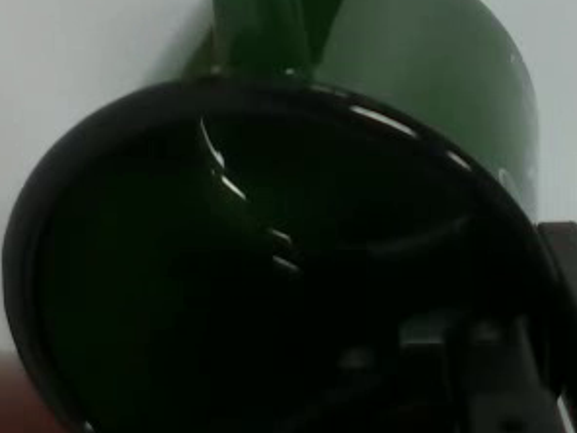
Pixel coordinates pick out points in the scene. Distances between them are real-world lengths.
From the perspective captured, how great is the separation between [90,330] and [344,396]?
0.075 metres

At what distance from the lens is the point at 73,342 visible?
20.0 centimetres

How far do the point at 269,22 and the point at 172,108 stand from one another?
0.72 inches

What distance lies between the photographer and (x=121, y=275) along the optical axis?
0.691 feet

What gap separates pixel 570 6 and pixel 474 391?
193mm

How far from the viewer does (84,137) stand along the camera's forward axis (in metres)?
0.165

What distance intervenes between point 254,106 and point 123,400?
7.3 cm

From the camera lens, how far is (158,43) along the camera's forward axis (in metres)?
0.331

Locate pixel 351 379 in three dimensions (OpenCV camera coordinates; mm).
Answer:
(8, 20, 146)

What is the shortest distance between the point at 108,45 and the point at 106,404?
15.6 centimetres

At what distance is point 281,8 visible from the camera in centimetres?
16.2

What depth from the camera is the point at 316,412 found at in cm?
13.8

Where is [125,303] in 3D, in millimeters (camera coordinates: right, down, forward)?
(-29, 15, 212)

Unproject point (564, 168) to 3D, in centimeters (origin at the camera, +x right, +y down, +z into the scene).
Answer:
(7.1, -1.2, 30.2)

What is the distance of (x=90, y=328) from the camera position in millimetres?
205

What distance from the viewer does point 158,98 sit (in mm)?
158

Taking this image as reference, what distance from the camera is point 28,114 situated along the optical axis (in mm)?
340

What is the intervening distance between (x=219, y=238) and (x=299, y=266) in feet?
0.059
